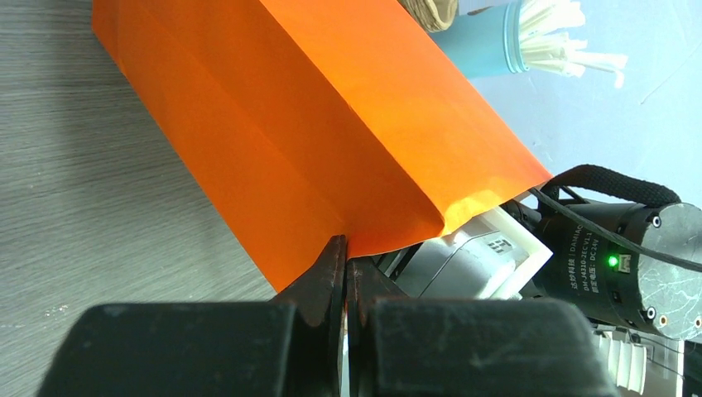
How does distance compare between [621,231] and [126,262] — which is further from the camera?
[126,262]

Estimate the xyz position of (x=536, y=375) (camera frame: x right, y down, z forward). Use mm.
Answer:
(16, 15, 30)

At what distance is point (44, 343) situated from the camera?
9.26 inches

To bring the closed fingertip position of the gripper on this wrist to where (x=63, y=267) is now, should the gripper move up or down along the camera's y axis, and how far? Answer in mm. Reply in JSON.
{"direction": "down", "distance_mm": 28}

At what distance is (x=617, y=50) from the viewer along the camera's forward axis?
2.061ft

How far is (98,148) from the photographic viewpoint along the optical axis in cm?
25.2

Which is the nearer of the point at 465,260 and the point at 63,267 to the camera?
the point at 465,260

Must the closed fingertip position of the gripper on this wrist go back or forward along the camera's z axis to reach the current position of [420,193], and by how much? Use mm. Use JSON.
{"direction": "back", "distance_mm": 36}

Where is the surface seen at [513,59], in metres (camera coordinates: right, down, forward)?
(0.252, -0.219, 0.549)

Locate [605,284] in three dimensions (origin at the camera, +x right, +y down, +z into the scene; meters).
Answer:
(0.106, 0.035, 0.147)

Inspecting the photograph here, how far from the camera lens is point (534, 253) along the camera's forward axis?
0.371 ft

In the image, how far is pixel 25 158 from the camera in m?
0.222

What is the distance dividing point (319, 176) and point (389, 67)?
0.208ft

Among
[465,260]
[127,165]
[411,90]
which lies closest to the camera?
[465,260]

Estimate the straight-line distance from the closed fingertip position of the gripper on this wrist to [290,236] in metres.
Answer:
0.031

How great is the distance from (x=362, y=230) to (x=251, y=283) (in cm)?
26.4

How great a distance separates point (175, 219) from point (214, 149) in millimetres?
141

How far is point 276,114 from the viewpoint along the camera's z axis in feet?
0.483

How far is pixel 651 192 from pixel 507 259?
11.5cm

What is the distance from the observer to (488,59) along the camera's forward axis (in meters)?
0.566

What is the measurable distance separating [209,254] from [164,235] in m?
0.046

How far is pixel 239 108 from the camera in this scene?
0.531 ft

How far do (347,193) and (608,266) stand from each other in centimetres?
11.2

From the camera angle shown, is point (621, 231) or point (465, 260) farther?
point (621, 231)

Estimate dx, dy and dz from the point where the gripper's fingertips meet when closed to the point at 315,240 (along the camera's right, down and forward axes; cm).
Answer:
(-1.3, -0.1, 0.6)

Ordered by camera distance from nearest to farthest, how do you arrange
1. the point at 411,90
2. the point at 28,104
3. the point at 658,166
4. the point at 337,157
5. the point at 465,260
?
the point at 465,260, the point at 337,157, the point at 411,90, the point at 28,104, the point at 658,166

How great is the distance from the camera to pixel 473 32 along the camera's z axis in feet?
1.842
